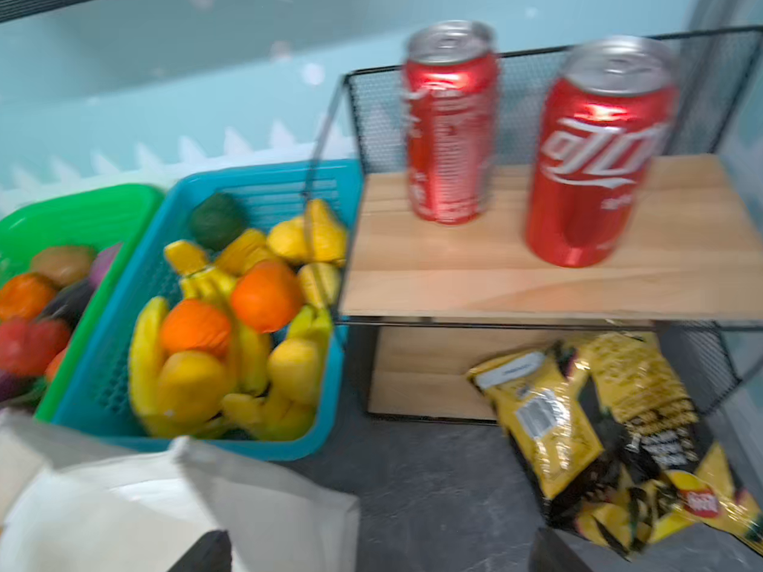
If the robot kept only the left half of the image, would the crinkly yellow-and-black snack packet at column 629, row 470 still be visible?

No.

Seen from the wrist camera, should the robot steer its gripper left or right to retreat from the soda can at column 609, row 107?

Left.

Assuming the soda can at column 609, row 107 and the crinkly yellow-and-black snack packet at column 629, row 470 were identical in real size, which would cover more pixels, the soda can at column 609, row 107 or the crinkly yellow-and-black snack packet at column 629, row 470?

The soda can.

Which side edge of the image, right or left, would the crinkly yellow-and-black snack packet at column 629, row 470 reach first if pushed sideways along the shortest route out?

Right.

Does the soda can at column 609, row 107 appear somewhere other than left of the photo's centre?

Yes.

